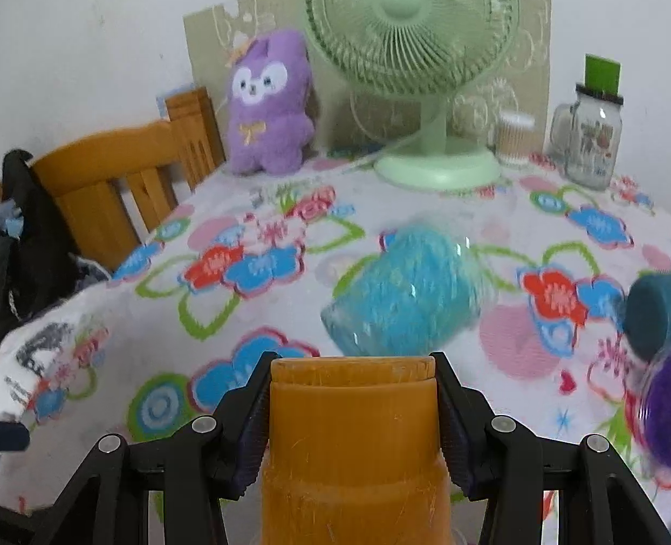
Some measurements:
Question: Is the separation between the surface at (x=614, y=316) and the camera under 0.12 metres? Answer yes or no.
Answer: No

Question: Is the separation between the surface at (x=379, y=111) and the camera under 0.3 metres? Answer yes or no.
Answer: No

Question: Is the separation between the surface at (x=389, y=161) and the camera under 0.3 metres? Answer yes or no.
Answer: No

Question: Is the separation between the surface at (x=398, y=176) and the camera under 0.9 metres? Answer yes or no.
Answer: Yes

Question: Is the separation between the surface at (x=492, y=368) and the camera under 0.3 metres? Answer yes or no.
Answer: Yes

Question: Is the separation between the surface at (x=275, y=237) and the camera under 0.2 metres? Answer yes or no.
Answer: No

